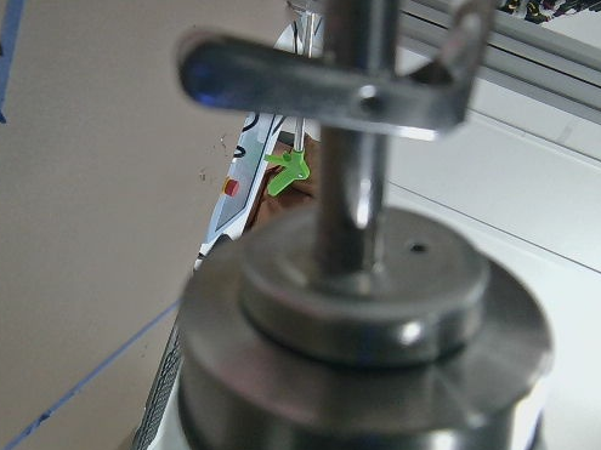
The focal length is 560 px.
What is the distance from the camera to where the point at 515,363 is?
128 millimetres

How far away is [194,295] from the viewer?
0.146 m

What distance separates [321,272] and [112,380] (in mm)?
510

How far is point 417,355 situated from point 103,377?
0.495 metres

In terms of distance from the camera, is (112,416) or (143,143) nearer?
(143,143)

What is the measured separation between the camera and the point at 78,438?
0.559 m

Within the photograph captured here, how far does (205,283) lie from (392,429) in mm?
63

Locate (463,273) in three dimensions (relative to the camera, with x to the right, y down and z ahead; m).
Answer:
(0.039, 0.012, 0.138)

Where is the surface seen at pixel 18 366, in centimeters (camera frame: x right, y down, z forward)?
(-19.0, 9.6, 37.2)

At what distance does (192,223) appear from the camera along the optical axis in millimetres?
612

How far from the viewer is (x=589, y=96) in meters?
0.543

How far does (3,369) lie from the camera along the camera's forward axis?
0.354 m

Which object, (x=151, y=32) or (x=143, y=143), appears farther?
(x=143, y=143)

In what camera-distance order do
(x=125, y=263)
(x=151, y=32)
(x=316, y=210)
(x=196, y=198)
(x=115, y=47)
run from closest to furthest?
(x=316, y=210), (x=115, y=47), (x=151, y=32), (x=125, y=263), (x=196, y=198)

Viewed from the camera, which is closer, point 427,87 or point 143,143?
point 427,87

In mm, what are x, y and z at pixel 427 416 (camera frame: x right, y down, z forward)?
(25, 38, 114)

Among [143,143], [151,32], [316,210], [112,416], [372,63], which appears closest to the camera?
[372,63]

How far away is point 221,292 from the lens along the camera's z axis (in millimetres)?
144

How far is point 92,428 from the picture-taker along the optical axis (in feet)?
1.934

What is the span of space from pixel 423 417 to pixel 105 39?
0.269m

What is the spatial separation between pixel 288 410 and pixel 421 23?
0.497m

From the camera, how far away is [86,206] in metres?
0.365

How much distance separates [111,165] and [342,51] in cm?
29.2
